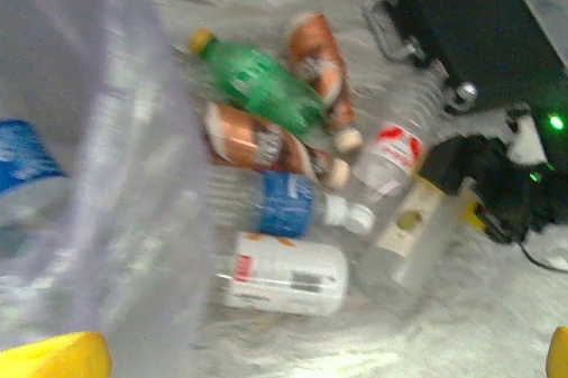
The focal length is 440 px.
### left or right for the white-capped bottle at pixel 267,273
Left.

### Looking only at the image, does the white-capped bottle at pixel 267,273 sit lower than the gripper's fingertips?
No.

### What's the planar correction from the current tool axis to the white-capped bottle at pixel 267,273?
4.8cm to the left, then 15.0cm down.

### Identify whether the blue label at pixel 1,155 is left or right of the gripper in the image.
Left.

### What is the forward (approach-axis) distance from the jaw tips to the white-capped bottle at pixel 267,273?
23.3cm.

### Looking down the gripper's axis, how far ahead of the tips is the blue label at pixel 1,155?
15.9cm.

